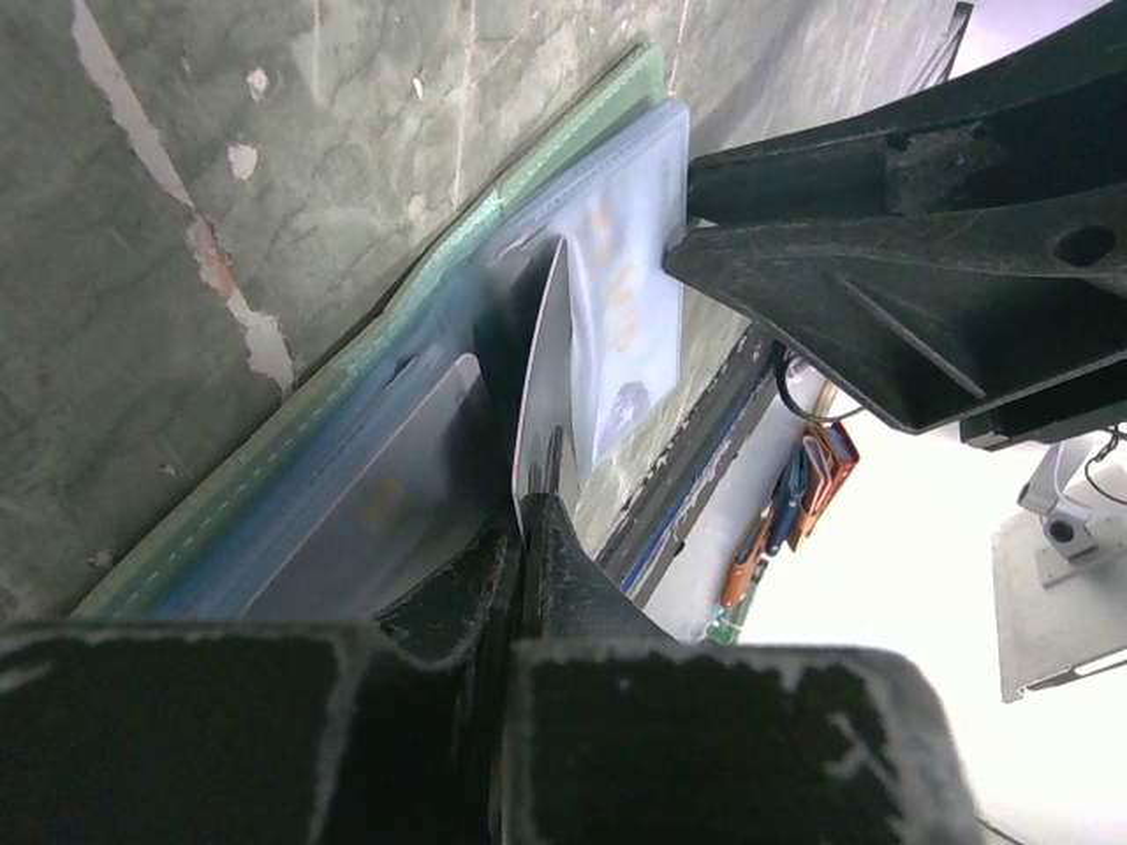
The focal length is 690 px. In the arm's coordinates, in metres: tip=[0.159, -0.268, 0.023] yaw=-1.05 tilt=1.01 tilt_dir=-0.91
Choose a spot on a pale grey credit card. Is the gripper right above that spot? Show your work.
Pale grey credit card: pixel (428, 488)
Where the gripper would land: (496, 478)
Error right in the image ≈ -0.020 m
Error up in the image ≈ 0.016 m
Image right, in the arm's axes = (cos(yaw), sin(yaw)) = (cos(-1.05), sin(-1.05)) = (0.498, -0.867)
Image up, in the arm's axes = (-sin(yaw), cos(yaw)) = (0.867, 0.498)
Move = error right × image right + error up × image up = -0.020 × (0.498, -0.867) + 0.016 × (0.867, 0.498) = (0.004, 0.025) m
New position = tip + move = (0.159, -0.268) + (0.004, 0.025) = (0.163, -0.243) m
Distance to move = √(0.004² + 0.025²) = 0.025 m
Lined up (within 0.02 m)? 0.025 ≥ 0.02, so no
